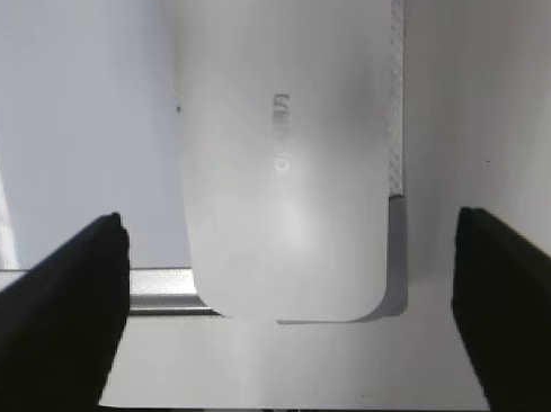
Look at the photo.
(1) How far must the end effector travel sideways and vertically to aim directly at the eraser at pixel [282, 96]? Tell me briefly.
Solution: The offset is 1 mm to the left and 15 mm up.
(2) Along the line the hand is pointing, how far ahead of the fingertips does the eraser at pixel [282, 96] lie? Tell me briefly.
Solution: Close to 55 mm.
